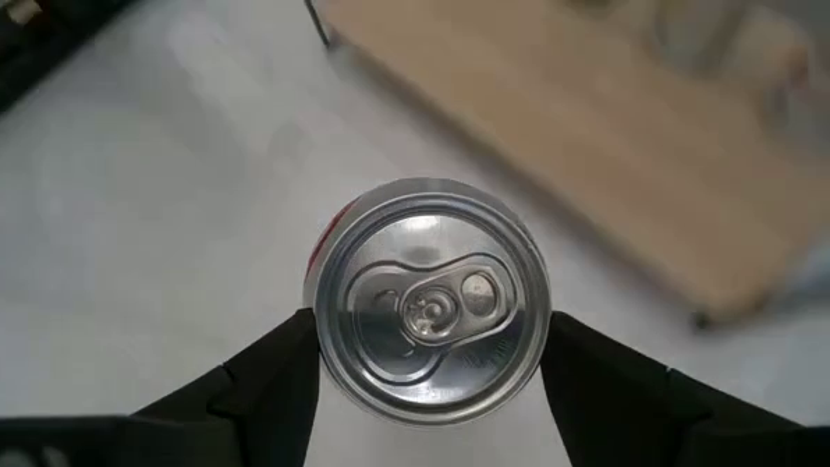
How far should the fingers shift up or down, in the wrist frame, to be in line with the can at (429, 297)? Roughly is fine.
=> 0.01 m up
